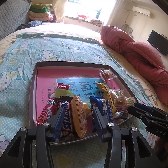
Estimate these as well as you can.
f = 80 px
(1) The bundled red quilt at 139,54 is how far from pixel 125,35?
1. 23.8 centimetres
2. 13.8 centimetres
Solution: 1.
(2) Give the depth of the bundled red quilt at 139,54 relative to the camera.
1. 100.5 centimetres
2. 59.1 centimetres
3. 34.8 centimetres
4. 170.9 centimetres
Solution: 2.
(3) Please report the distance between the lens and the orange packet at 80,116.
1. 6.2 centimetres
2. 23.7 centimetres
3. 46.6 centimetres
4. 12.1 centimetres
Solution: 4.
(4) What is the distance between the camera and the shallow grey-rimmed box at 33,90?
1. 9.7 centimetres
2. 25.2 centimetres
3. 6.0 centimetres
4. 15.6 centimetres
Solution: 4.
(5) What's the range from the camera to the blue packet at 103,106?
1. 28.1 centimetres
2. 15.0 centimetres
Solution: 2.
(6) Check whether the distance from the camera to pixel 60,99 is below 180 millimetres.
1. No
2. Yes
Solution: 2.
